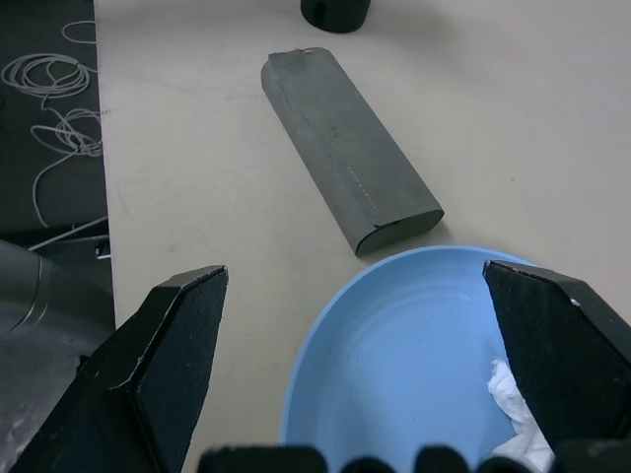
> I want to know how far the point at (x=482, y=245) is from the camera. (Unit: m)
The depth is 0.236 metres.
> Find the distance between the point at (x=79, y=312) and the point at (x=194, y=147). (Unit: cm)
That's roughly 29.9 centimetres.
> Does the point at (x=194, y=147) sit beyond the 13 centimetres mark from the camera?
Yep
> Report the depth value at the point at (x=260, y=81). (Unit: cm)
Looks like 28.6 centimetres.
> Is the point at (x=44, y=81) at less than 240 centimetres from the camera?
Yep
